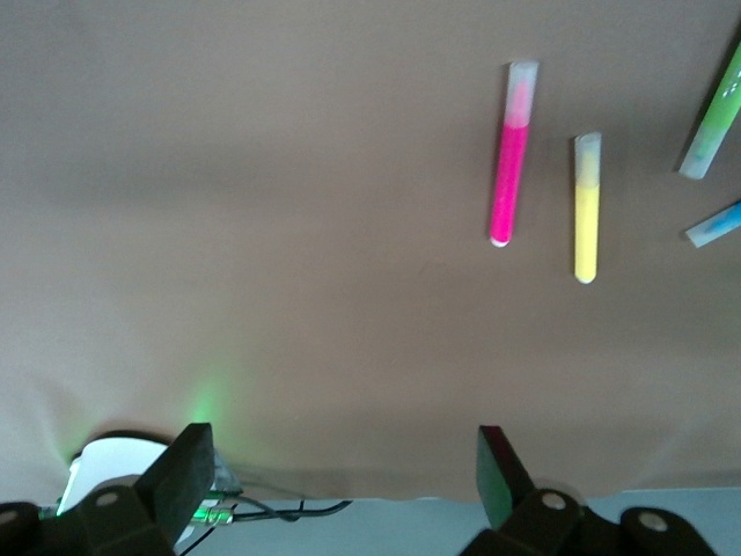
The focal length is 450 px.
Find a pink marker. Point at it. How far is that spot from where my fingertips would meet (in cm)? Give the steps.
Where the fingertips would meet: pixel (345, 452), depth: about 16.4 cm
Pink marker: pixel (521, 87), depth: about 26.5 cm
Forward = object depth - fingertip depth = 26.5 - 16.4 = 10.1 cm
Right of the fingertips: about 9.8 cm
Down from the fingertips: about -17.8 cm
Total distance = sqrt(forward^2 + right^2 + down^2) = sqrt(10.1^2 + 9.8^2 + (-17.8)^2) = 22.7 cm
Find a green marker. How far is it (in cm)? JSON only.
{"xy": [724, 107], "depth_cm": 27.0}
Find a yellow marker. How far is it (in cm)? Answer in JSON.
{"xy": [587, 144], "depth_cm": 29.1}
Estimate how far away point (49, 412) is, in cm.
53.9
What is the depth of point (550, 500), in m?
0.104
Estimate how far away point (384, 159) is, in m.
0.307
